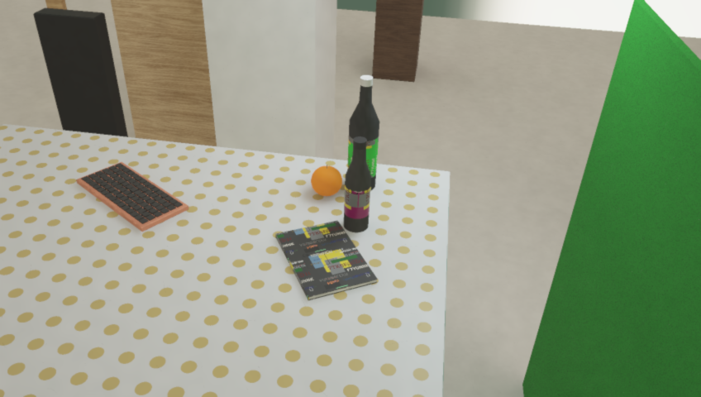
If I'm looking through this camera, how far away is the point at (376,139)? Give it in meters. 1.50 meters
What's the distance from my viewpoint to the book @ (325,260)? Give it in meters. 1.31 meters
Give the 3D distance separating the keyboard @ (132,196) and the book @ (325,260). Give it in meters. 0.53 meters
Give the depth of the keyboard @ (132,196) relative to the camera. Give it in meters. 1.48 meters
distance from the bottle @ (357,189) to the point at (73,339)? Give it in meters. 0.64 meters
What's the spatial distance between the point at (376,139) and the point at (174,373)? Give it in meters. 0.74 meters
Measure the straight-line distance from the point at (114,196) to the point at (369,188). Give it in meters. 0.63 meters
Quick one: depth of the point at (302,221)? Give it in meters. 1.45 meters
